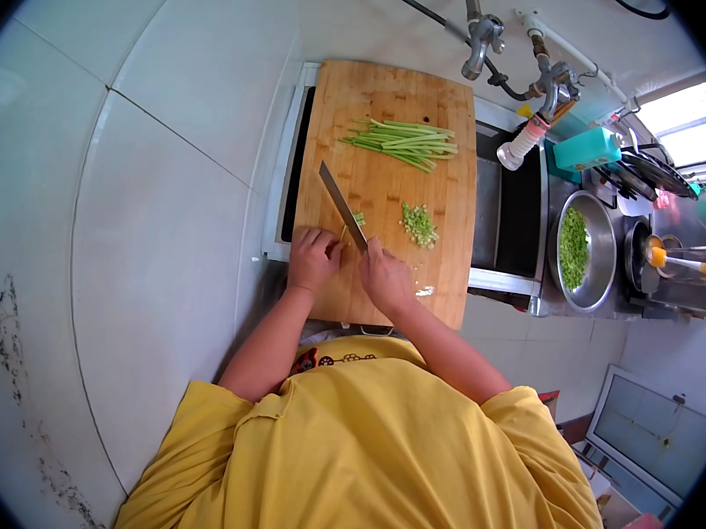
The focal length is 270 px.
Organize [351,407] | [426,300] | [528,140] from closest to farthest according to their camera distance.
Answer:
1. [351,407]
2. [528,140]
3. [426,300]

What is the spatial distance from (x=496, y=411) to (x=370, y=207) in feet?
1.318

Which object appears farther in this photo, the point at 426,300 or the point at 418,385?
the point at 426,300

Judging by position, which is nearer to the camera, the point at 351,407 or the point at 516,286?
the point at 351,407

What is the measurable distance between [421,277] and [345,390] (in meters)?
0.297

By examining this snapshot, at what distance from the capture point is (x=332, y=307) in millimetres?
508

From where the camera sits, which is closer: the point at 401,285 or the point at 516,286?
the point at 401,285

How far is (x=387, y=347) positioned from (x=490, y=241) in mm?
531

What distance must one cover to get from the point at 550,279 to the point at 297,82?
77.4 centimetres

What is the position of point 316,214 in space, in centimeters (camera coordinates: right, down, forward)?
(-6.8, -9.2, 49.5)

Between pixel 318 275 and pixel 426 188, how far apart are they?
27.3cm

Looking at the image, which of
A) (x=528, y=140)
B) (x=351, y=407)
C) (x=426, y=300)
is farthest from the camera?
(x=426, y=300)

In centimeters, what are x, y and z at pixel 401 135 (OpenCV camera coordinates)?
(9.7, -25.7, 49.1)

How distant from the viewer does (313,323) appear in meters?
0.596

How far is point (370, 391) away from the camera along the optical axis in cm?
28.2

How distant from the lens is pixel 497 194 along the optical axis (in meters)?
0.738

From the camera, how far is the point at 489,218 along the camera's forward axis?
2.443 ft

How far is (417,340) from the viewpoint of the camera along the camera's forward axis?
365 mm

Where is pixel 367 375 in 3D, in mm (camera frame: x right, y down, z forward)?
(19, 139, 318)

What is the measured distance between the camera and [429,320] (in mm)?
370

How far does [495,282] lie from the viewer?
1.834 feet

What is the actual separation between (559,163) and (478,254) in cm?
37.2

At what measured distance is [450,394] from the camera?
0.248m
